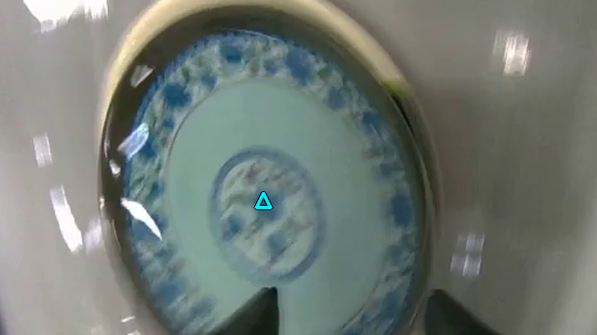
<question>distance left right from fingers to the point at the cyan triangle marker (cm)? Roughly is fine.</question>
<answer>3 centimeters left</answer>
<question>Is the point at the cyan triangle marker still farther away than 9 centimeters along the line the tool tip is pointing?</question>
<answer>No</answer>
